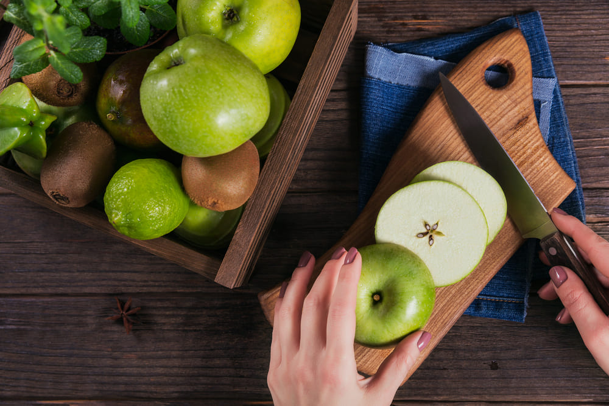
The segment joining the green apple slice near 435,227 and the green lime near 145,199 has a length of 7.8 in.
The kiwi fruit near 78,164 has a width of 2.1 in.
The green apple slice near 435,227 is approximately 3.1 in in width.
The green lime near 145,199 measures 1.9 in across.
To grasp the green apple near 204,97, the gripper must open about 2.8 in.
